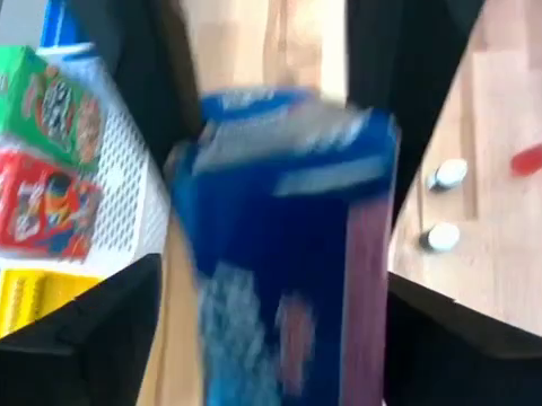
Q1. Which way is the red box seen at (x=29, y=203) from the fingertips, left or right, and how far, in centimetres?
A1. left 15.9

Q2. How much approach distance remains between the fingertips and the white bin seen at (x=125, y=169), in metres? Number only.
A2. 0.275

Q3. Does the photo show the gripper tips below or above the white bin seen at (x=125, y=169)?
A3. Below.

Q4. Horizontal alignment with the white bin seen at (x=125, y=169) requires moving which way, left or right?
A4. left

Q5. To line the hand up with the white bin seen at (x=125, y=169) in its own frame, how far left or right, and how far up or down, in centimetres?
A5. left 10.8 and down 3.9

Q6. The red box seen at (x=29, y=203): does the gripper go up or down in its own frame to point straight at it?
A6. down

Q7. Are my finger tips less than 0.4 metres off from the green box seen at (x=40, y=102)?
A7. Yep.

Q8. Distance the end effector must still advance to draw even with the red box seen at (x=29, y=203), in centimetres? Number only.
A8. 17.1

